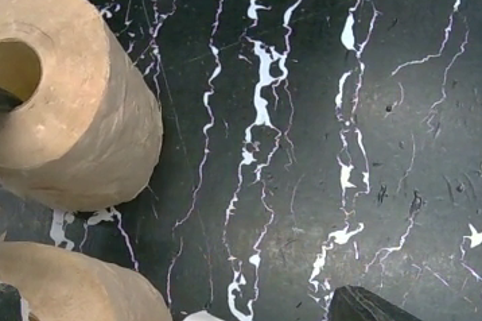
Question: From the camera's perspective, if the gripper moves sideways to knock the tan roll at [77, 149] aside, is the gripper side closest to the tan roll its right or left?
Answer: Left.

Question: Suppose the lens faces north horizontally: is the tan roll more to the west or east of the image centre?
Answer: West.

